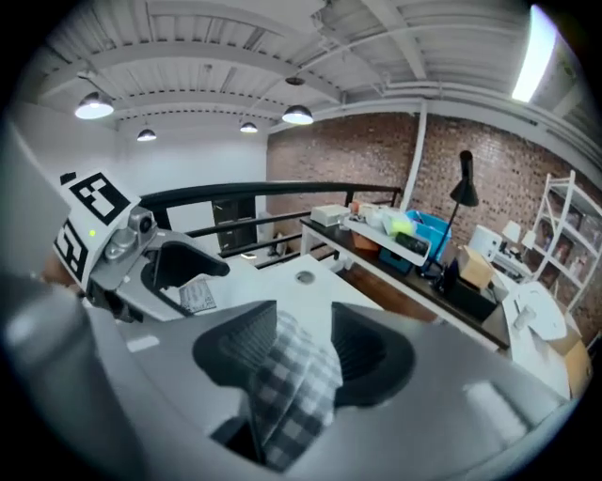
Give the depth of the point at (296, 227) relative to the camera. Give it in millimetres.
The point at (296, 227) sits about 5093 millimetres away.
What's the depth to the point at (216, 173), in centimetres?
Around 481 centimetres.
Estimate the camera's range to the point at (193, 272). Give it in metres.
Roughly 0.17 metres from the viewpoint.
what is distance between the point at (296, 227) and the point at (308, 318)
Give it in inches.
Estimated: 189 inches.
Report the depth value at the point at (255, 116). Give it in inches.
Estimated at 180 inches.
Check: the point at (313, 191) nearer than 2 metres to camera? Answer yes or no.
yes
